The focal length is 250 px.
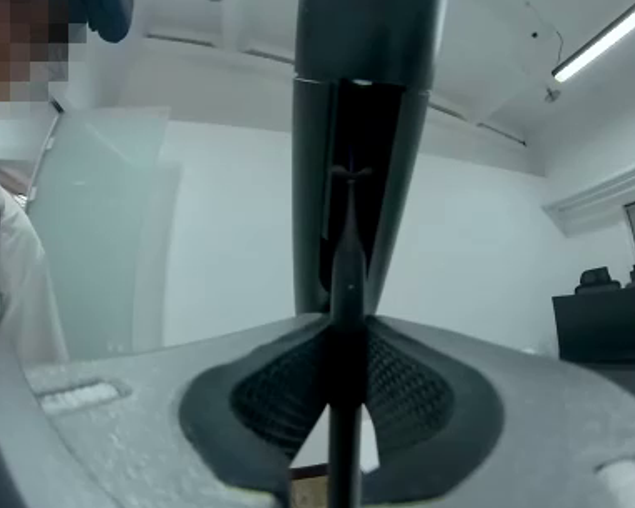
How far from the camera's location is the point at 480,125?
8.413ft

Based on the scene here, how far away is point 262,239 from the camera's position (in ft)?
5.203

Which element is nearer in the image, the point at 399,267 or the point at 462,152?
the point at 399,267

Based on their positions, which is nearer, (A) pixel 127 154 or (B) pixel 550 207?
(A) pixel 127 154

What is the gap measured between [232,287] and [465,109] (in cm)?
326.9

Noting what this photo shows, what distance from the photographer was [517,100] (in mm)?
2135

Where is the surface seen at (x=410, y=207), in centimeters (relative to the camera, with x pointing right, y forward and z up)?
(75.0, 191.1, 35.8)

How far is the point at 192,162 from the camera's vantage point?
1560 mm

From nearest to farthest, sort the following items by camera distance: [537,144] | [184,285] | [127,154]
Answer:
[127,154]
[184,285]
[537,144]

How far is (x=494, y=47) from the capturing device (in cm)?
157.3

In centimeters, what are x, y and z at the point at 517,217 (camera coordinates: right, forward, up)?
(217.3, 225.5, 30.3)

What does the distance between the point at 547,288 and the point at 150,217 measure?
3.721 meters

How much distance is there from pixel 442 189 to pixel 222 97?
83.43 inches

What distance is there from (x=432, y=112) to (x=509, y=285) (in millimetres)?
2039

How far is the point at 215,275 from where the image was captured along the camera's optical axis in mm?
1497

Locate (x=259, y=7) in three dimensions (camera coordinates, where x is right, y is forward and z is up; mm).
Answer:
(-558, 1470, 2025)

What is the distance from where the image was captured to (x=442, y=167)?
211.0 centimetres

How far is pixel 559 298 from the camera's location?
71.2 centimetres

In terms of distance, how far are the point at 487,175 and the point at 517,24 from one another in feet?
5.215

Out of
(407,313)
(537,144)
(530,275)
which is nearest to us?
(407,313)

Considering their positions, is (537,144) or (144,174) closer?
(144,174)

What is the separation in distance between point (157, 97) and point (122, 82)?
46.1 centimetres

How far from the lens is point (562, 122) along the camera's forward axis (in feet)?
7.124
